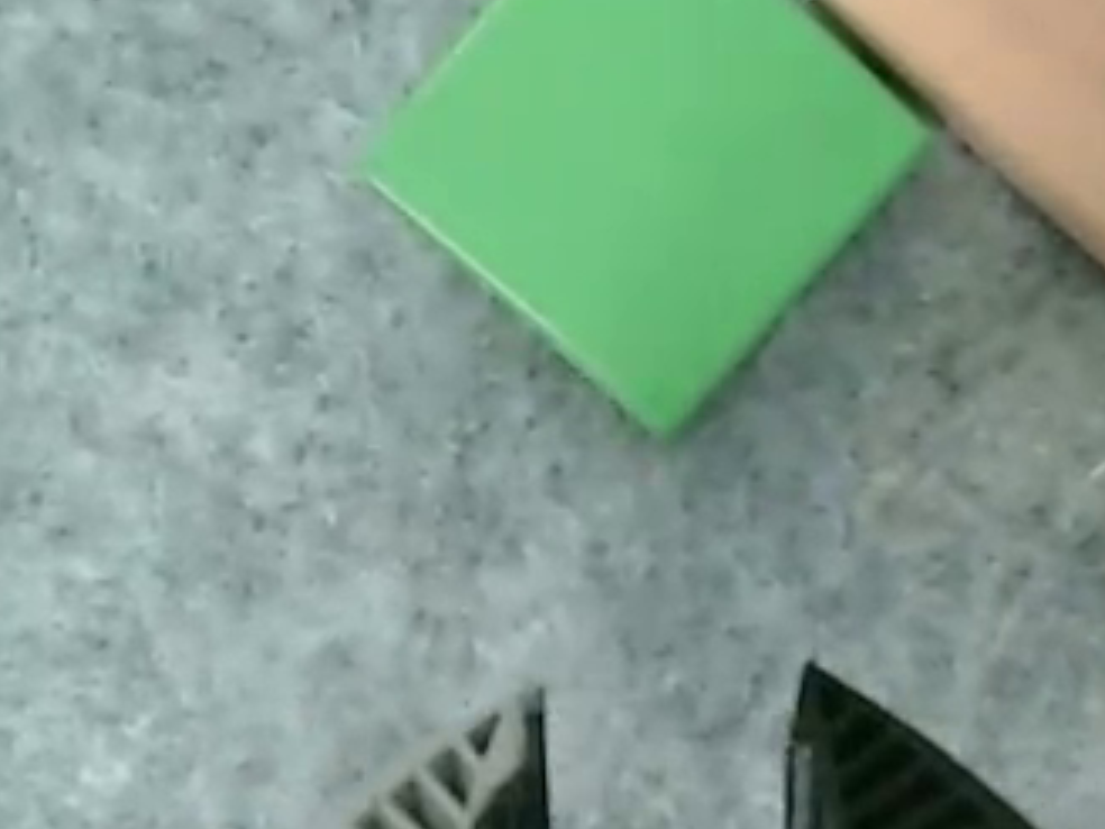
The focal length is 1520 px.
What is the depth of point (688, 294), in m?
0.129
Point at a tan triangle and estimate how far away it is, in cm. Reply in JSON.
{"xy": [1072, 69], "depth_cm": 13.0}
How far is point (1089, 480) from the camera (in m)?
0.145
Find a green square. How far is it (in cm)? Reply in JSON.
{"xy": [645, 143], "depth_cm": 12.7}
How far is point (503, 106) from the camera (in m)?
0.125
